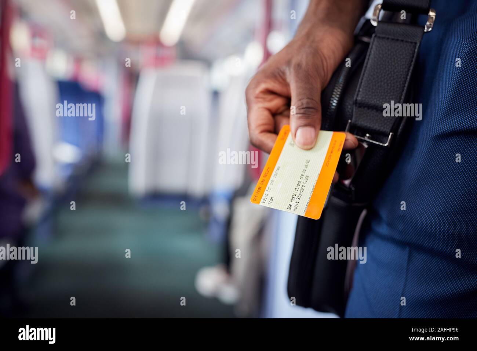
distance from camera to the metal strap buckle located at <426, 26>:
40.9 cm
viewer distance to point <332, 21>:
45.1 cm
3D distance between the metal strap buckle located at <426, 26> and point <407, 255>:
18.8 cm
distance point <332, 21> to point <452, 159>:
16.0 cm
